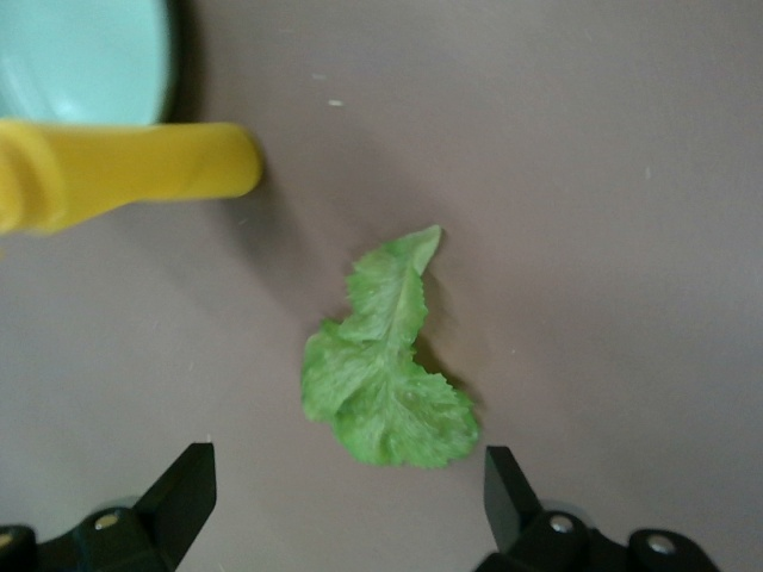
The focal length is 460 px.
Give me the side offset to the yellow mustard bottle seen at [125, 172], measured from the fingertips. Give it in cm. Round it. Left 11cm.
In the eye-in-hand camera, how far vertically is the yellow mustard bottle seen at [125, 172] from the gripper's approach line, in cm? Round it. Up 11cm.
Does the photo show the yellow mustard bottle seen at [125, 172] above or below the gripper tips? Above.
